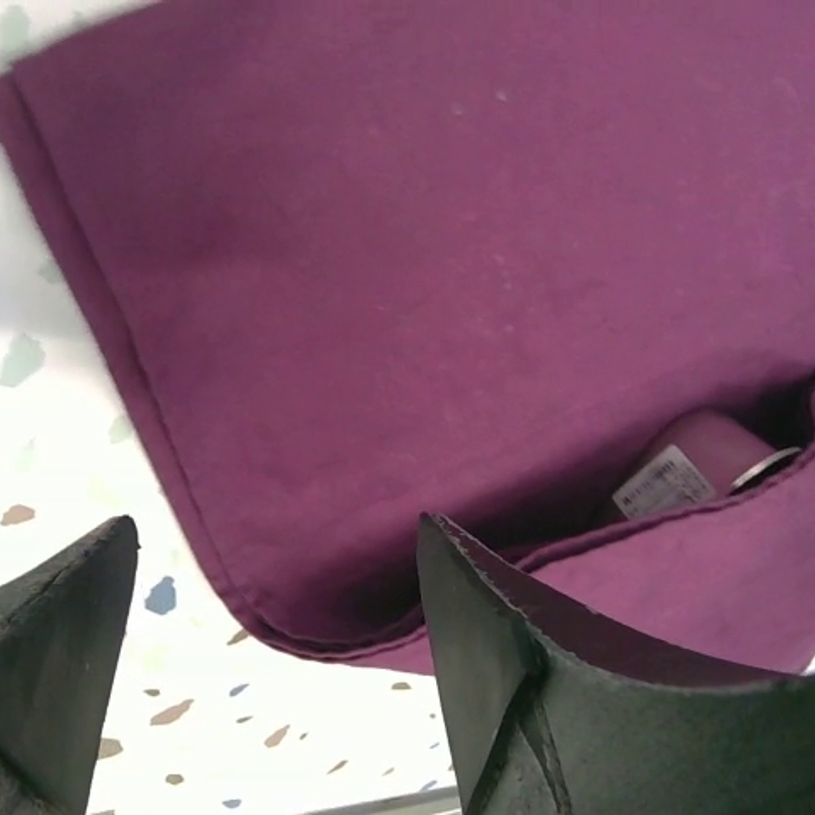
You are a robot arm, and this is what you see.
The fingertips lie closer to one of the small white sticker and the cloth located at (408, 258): the cloth.
